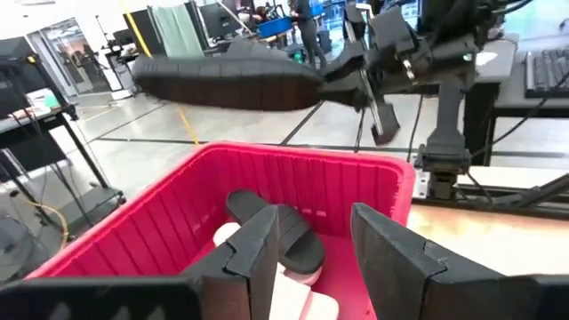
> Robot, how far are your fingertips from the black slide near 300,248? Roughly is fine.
43 centimeters
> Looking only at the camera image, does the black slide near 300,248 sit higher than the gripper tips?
no
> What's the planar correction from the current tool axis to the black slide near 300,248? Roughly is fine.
1 centimeter right; 26 centimeters down
